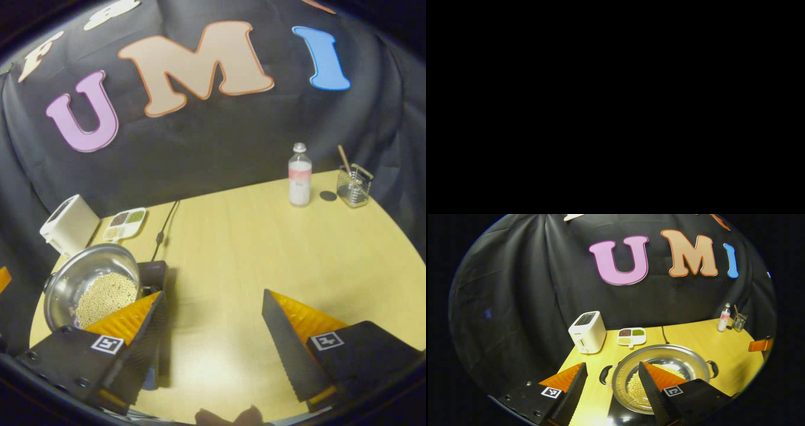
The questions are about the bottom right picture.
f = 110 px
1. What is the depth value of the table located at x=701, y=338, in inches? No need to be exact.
Roughly 18 in.
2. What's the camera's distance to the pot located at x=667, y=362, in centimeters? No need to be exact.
33 cm.
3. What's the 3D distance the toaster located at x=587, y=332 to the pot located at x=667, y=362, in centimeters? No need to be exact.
They're about 34 cm apart.
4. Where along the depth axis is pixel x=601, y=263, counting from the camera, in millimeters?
Depth: 504 mm.
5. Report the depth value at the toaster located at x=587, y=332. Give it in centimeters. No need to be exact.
Approximately 45 cm.
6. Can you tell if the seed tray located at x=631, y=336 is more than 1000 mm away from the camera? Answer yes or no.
no
